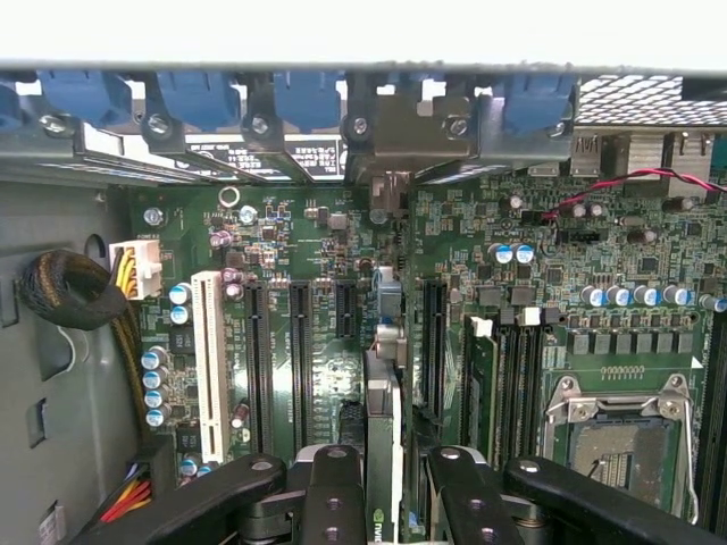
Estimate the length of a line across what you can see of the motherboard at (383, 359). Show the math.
True size ~ 27.1 cm
Opposite edges: (144, 367), (709, 350)
Apparent size = sqrt((709 - 144)**2 + (367 - 350)**2) = 565 px
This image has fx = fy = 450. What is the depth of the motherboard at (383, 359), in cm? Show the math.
Depth = focal length * true size / apparent size = 450 * 27.1 / 565 = 21.6 cm
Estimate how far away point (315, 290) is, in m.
0.206
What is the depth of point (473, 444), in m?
0.207
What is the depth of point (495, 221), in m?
0.205
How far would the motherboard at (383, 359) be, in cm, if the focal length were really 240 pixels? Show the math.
Depth = focal length * true size / apparent size = 240 * 27.1 / 565 = 11.5 cm
